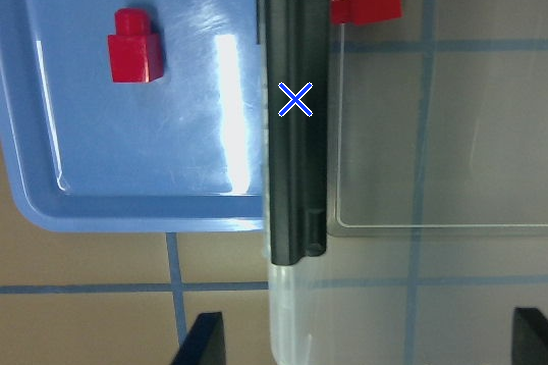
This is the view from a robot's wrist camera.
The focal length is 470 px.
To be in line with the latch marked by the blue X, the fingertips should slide 3.0 centimetres to the left.
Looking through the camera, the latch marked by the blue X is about 24.5 centimetres away.
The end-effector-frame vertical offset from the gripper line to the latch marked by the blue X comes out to 7.4 centimetres up.
